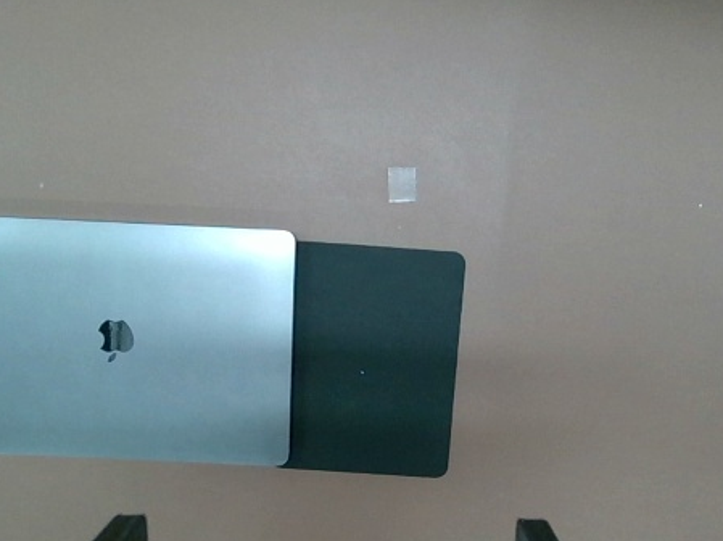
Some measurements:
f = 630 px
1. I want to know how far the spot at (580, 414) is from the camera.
The depth is 22.1 in.
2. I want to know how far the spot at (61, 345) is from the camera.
The depth is 21.4 in.
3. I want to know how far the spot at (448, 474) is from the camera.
The depth is 22.2 in.
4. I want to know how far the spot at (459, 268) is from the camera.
The depth is 21.6 in.
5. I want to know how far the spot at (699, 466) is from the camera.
The depth is 22.2 in.
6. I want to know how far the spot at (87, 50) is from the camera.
The depth is 21.3 in.
